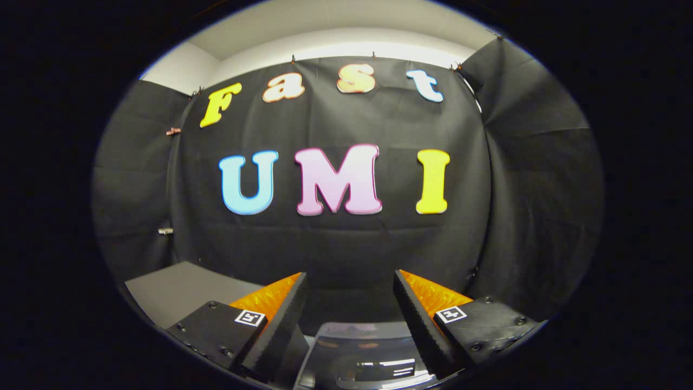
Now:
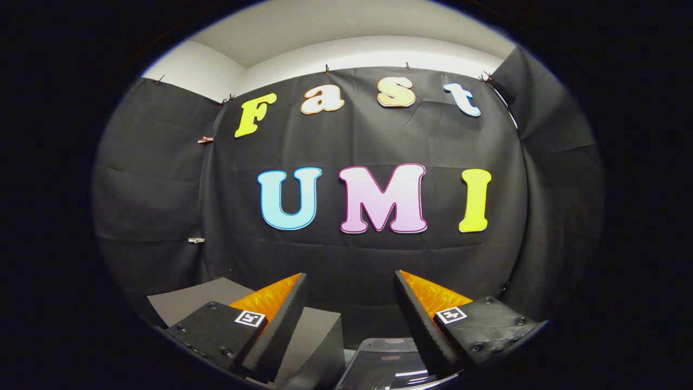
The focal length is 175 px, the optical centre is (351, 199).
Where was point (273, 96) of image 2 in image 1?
[238, 86]
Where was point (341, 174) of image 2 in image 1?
[296, 157]
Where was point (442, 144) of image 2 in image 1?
[398, 127]
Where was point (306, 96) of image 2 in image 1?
[269, 85]
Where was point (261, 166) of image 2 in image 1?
[223, 152]
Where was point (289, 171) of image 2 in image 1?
[248, 156]
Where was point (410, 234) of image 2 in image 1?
[366, 215]
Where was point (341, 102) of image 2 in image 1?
[301, 89]
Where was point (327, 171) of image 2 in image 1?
[284, 155]
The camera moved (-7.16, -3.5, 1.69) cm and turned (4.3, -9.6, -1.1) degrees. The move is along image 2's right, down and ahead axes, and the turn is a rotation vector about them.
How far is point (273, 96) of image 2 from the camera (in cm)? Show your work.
In image 1: (238, 86)
Lens distortion: too large to triangulate
Estimated depth ≈ 82.3 cm
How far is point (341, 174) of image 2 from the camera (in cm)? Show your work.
In image 1: (296, 157)
Lens distortion: too large to triangulate
Estimated depth ≈ 75.9 cm
